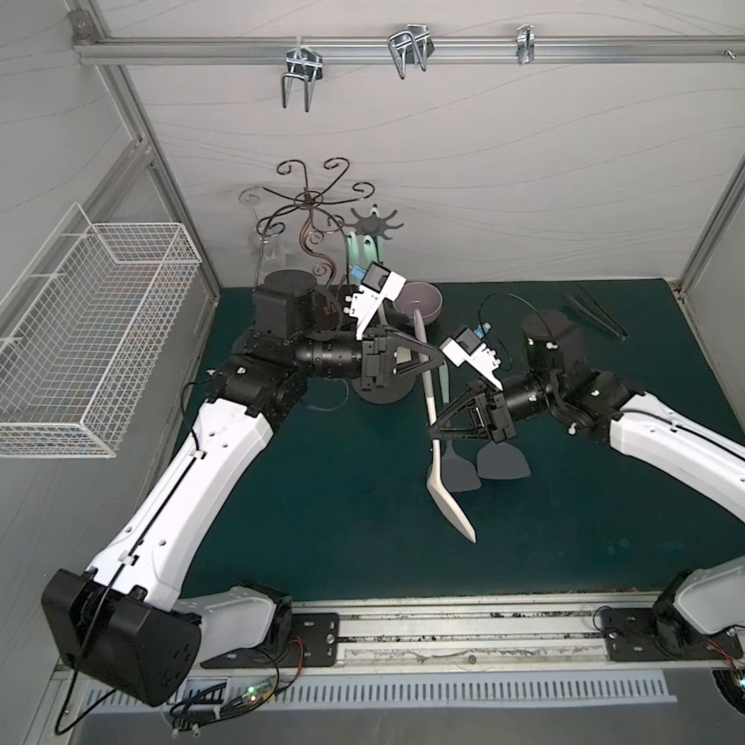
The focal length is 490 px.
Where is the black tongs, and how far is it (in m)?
(610, 325), 1.159 m
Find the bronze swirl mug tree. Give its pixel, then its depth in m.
(323, 239), 1.017 m
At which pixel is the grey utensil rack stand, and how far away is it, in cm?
(373, 223), 76.6 cm
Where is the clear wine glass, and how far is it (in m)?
(268, 249), 1.002 m
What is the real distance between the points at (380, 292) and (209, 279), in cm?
80.2
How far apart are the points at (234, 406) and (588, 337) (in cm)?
89.1
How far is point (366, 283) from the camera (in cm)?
58.3
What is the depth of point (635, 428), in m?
0.544
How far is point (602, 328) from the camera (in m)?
1.169
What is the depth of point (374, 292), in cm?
58.9
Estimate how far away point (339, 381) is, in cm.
61.2
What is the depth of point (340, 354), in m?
0.577
